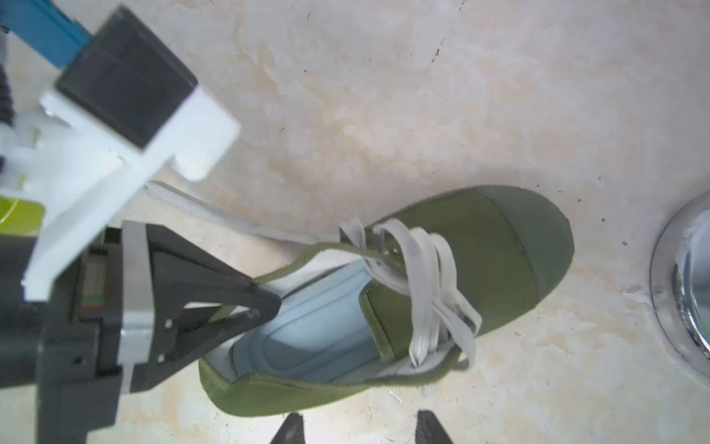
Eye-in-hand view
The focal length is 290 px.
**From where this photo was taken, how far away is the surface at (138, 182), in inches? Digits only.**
4.2

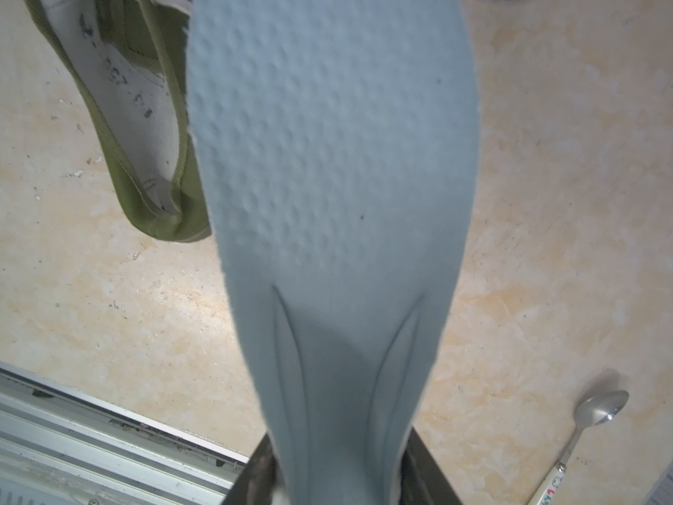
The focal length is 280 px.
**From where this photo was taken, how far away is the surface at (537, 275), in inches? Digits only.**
10.1

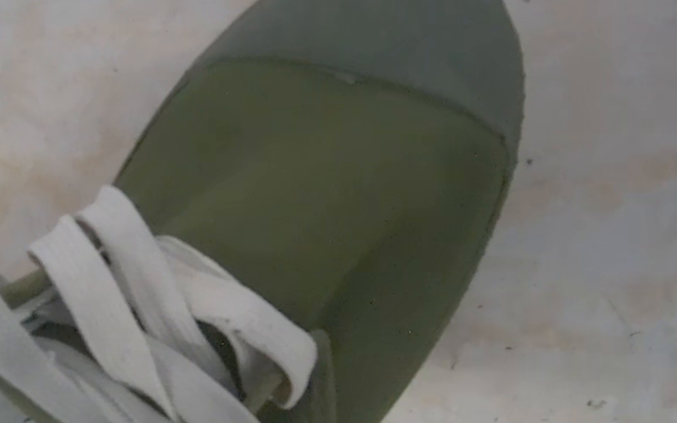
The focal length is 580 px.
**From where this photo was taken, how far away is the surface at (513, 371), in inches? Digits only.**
7.6

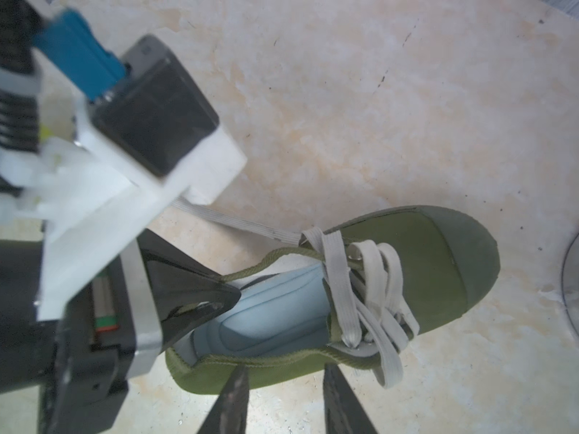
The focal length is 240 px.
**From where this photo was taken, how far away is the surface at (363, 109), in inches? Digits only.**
10.3

